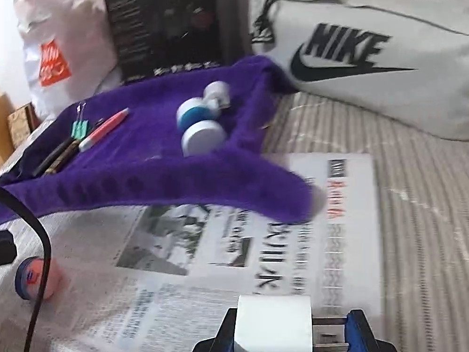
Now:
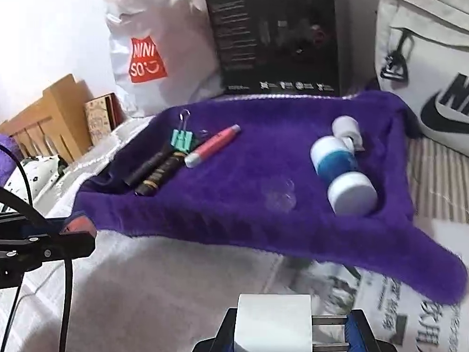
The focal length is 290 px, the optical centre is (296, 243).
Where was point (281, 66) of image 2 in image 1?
[171, 51]
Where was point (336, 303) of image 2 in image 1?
[185, 237]
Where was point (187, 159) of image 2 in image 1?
[81, 144]
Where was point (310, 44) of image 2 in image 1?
[194, 27]
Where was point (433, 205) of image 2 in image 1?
[293, 144]
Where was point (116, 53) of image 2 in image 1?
[28, 61]
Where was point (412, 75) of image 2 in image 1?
[278, 34]
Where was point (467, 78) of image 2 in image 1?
[327, 26]
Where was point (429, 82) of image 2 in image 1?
[294, 38]
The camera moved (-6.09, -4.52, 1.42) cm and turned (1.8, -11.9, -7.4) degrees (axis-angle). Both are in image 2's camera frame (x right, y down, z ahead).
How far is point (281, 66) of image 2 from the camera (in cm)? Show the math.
In image 1: (171, 51)
Lens distortion: too large to triangulate
Estimated depth ≈ 39.8 cm
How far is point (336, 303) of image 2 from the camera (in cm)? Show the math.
In image 1: (185, 237)
Lens distortion: too large to triangulate
Estimated depth ≈ 18.7 cm
